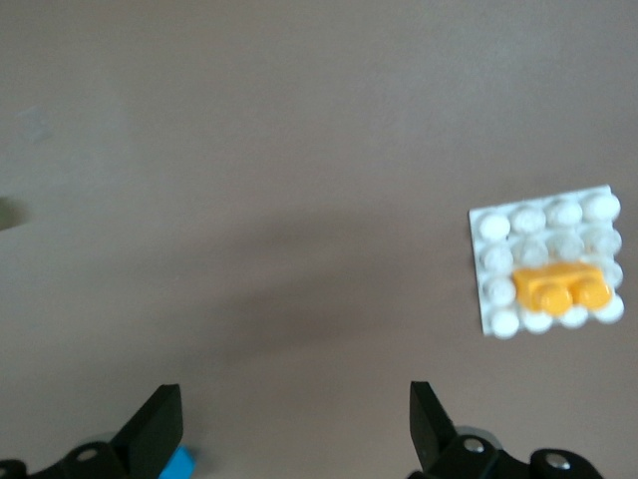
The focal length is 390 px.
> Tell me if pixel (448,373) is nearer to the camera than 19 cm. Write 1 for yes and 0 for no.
0
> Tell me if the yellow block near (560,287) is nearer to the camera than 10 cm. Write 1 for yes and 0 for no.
0
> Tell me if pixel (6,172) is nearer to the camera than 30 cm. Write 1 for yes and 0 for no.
0
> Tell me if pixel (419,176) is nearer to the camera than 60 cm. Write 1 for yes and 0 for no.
1
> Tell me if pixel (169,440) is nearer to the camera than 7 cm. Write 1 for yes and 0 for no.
0
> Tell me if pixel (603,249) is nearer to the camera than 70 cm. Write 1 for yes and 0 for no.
1
